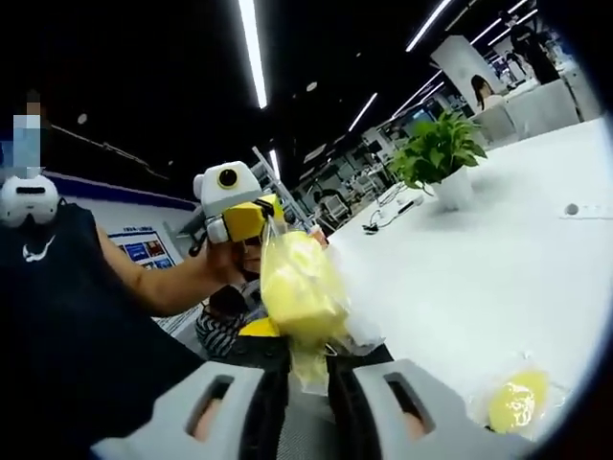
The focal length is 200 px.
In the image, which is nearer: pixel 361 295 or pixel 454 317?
pixel 454 317

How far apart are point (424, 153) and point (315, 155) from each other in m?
5.314

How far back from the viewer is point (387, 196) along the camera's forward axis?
153.4cm

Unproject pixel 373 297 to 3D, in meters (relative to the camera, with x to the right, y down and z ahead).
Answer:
(0.182, 0.198, 0.526)

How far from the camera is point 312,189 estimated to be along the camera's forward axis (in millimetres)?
5611

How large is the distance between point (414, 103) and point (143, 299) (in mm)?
6319

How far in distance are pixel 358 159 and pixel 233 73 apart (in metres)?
4.164

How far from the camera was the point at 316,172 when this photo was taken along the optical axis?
5572mm

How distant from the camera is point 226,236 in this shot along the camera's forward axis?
0.548 feet

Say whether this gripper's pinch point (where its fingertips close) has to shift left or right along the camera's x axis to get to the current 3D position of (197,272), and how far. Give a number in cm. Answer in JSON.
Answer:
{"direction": "left", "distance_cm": 18.3}

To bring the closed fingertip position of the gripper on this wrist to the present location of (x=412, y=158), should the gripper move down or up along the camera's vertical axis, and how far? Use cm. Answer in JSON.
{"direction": "up", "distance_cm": 27.7}

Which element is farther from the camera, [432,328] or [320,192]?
[320,192]

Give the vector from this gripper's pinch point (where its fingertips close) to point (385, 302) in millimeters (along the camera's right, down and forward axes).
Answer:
(186, 137, 337)

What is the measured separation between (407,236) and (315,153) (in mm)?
5264

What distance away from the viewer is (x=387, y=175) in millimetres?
4957

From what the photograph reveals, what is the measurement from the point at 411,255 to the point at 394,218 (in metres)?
0.452

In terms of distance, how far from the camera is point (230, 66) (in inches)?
70.29

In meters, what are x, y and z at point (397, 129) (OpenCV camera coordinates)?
(2.444, -2.692, 4.731)

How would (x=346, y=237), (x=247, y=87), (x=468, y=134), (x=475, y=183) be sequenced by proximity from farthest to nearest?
(x=247, y=87), (x=346, y=237), (x=475, y=183), (x=468, y=134)

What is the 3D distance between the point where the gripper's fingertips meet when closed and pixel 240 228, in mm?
81

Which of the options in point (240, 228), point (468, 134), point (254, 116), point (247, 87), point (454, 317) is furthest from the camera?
point (254, 116)

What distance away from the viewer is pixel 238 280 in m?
0.268

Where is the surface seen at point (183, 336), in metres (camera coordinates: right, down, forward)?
(-0.989, 0.867, 1.197)

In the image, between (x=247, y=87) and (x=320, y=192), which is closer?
(x=247, y=87)

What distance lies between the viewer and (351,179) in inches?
214.17

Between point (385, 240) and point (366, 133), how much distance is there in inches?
203.60

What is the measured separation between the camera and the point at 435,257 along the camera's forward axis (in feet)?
1.528
